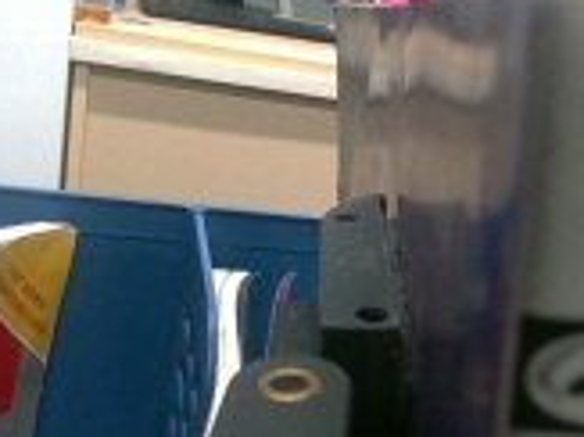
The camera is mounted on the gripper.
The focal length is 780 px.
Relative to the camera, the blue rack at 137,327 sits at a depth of 0.27 m.
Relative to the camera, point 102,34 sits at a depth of 1.36 m.
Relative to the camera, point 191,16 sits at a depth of 1.60 m.
